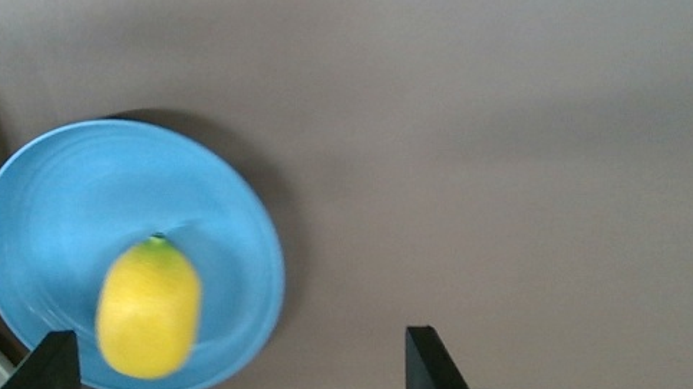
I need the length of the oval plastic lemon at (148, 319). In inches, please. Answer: Roughly 3.4 inches.
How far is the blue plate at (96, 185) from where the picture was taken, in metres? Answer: Roughly 0.361 metres.
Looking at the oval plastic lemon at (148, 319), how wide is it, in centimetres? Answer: Roughly 5.9 centimetres.
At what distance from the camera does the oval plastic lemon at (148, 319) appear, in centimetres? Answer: Roughly 31.9 centimetres.
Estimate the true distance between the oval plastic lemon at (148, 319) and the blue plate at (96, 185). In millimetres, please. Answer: Roughly 95 millimetres.
